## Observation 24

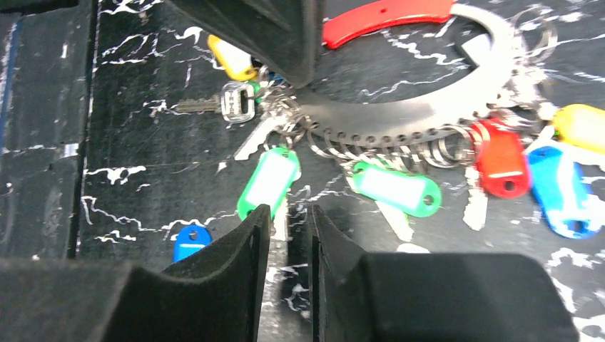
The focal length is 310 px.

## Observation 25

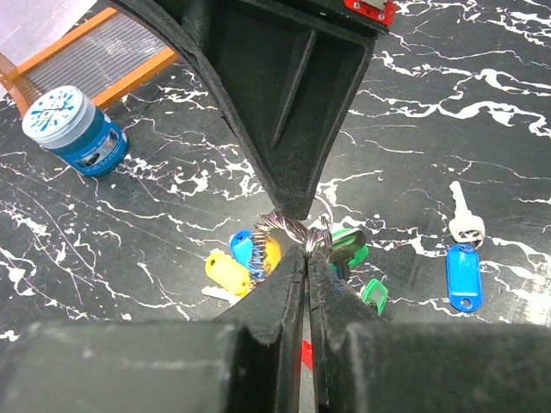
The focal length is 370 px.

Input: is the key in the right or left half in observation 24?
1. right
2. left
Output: 1.
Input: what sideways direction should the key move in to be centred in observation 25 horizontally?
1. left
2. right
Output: 1.
